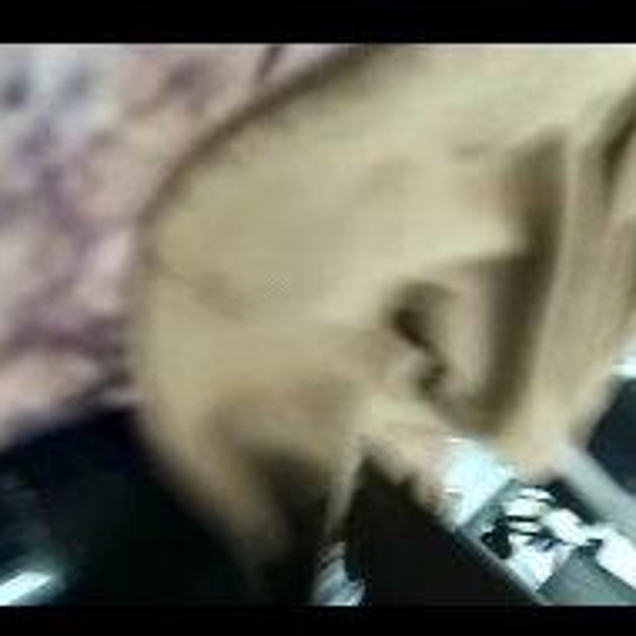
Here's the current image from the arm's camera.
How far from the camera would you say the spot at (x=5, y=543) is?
14.5 centimeters.

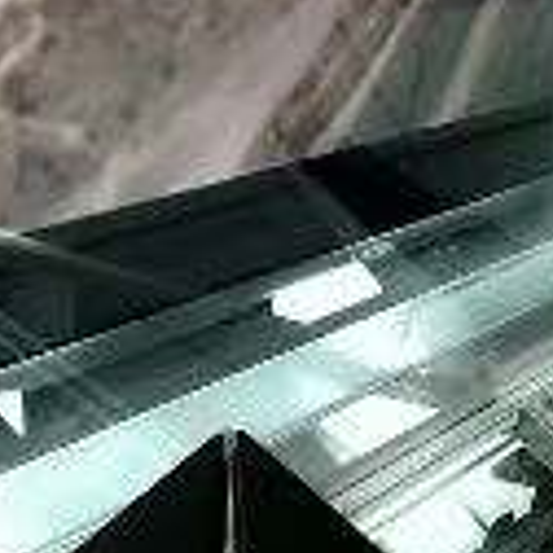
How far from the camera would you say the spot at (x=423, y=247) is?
45.0 centimeters.

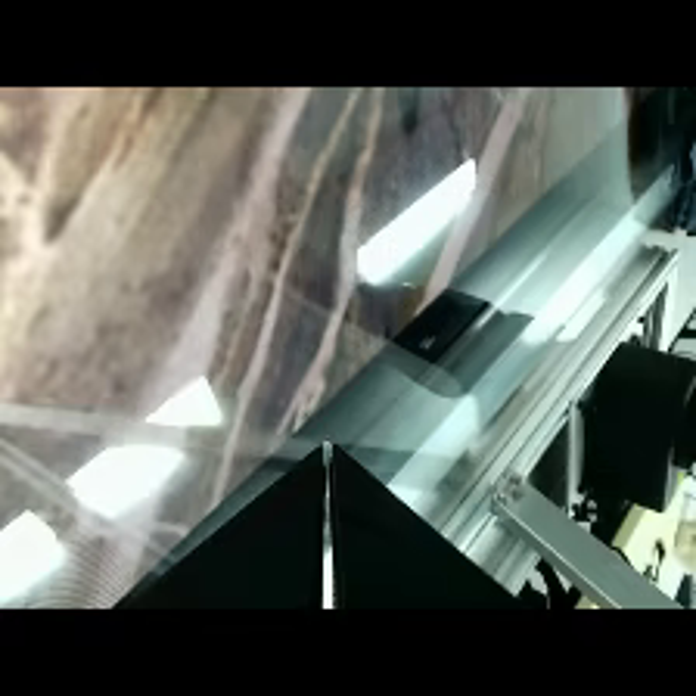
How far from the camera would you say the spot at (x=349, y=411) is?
38.8 centimeters.

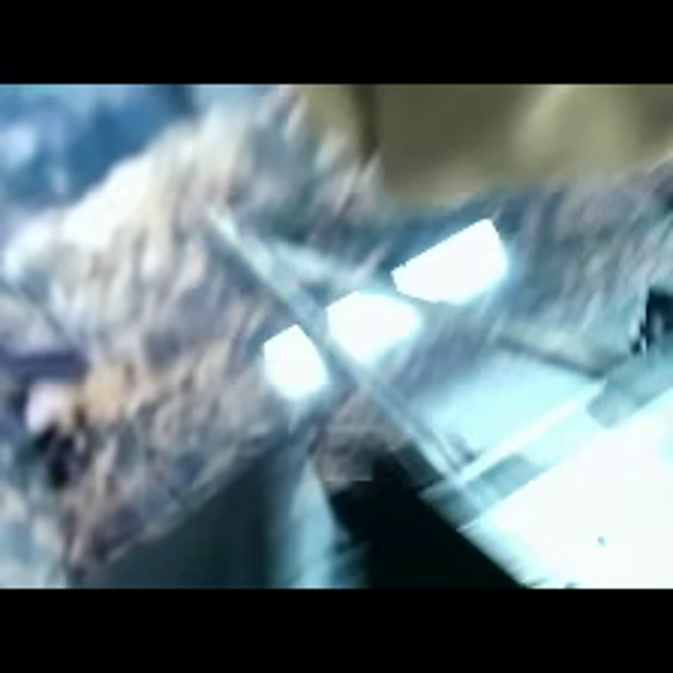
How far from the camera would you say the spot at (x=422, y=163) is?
24.4 centimeters.

